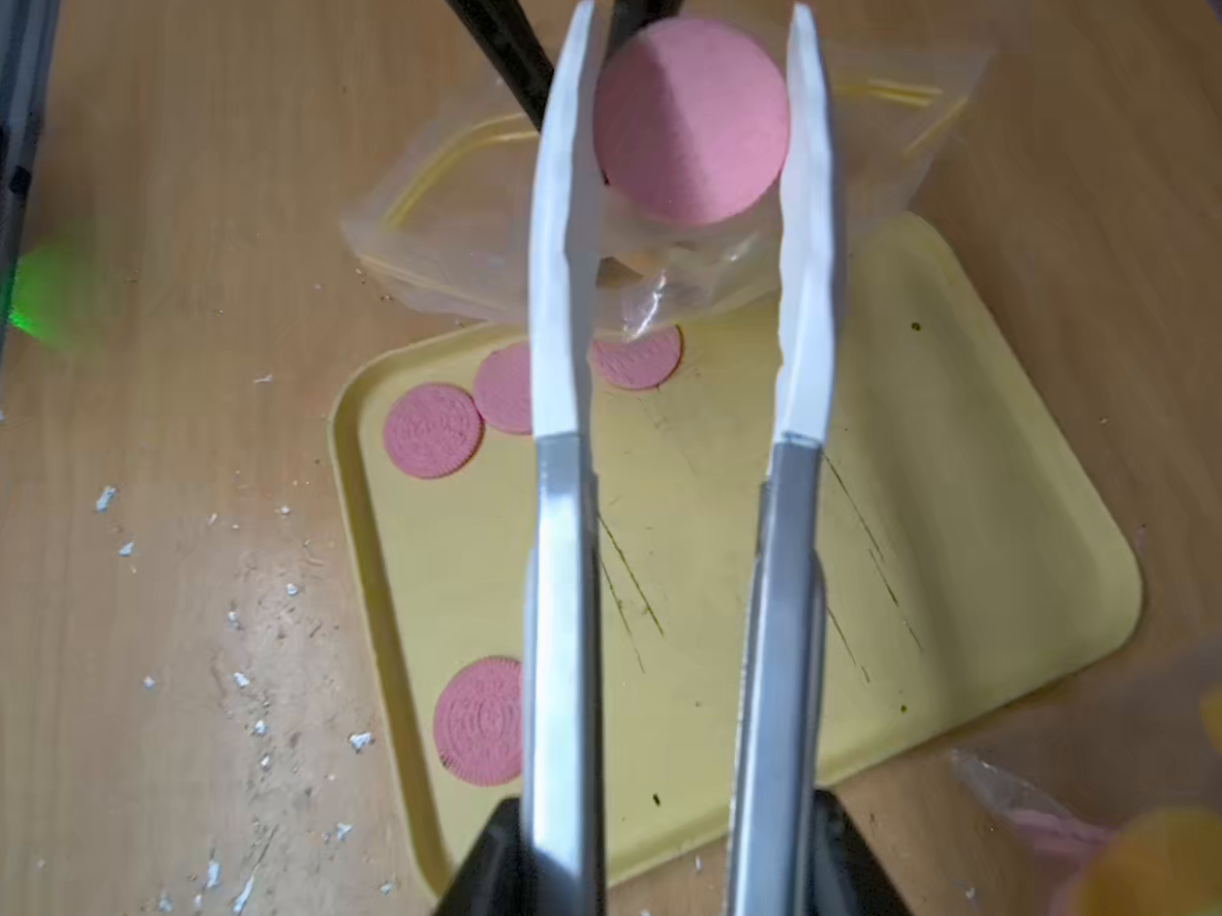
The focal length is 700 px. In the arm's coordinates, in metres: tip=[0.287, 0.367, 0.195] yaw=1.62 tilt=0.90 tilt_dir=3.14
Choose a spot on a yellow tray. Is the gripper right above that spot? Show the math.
Yellow tray: pixel (934, 520)
Going straight down, the gripper lands at: (619, 802)
Offset right in the picture ≈ 0.137 m
Offset up in the picture ≈ 0.106 m
Picture right, in the arm's axes = (cos(yaw), sin(yaw)) = (cos(1.62), sin(1.62)) = (-0.049, 0.999)
Picture up, in the arm's axes = (-sin(yaw), cos(yaw)) = (-0.999, -0.049)
Move = offset right × picture right + offset up × picture up = 0.137 × (-0.049, 0.999) + 0.106 × (-0.999, -0.049) = (-0.113, 0.132) m
Goal = tip + move = (0.287, 0.367) + (-0.113, 0.132) = (0.174, 0.499) m
Distance to move = √((-0.113)² + 0.132²) = 0.174 m
Lined up (within 0.02 m)? 0.174 ≥ 0.02, so no
